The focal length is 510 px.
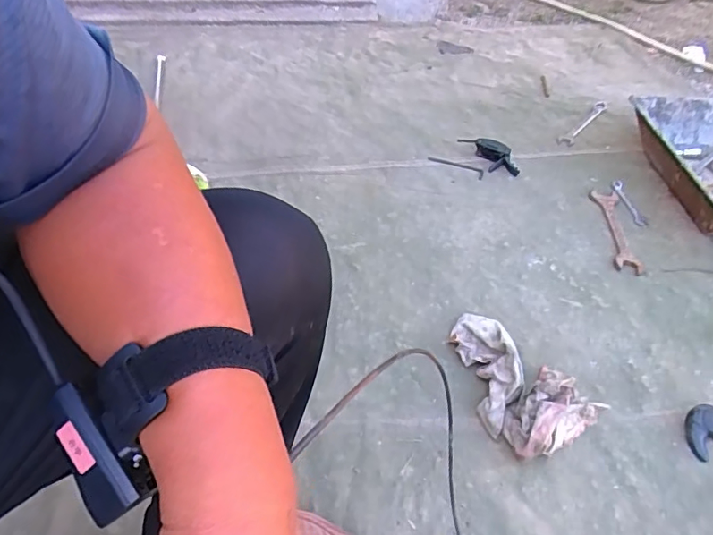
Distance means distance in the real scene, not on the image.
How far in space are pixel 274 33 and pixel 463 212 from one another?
1.17 m

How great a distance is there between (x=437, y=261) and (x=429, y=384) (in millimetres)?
267

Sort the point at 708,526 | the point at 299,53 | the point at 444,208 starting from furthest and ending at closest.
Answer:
the point at 299,53 > the point at 444,208 > the point at 708,526

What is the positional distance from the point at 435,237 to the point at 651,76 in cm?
88.5

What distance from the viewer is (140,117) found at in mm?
261

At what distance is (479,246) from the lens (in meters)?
0.98

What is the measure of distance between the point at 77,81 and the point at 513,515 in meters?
0.66

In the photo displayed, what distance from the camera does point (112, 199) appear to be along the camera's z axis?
247mm

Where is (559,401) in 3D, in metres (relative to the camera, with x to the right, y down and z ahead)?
(0.283, 0.187, 0.713)

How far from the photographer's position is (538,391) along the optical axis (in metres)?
0.71

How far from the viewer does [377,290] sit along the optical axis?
35.81 inches

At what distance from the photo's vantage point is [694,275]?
90.0cm

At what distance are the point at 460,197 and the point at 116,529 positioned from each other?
2.757 ft

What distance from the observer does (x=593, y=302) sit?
0.87 meters

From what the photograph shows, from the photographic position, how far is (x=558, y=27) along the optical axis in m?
1.58

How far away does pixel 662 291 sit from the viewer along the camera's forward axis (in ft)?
2.91

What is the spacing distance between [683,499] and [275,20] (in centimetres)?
181.3

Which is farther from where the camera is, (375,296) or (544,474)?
(375,296)

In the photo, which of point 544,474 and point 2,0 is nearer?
point 2,0

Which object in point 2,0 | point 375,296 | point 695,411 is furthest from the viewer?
point 375,296

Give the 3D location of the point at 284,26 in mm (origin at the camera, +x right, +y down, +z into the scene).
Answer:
(-258, -858, 1817)

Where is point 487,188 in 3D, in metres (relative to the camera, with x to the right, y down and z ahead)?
(0.284, -0.172, 1.111)

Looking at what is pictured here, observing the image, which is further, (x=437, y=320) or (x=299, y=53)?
(x=299, y=53)
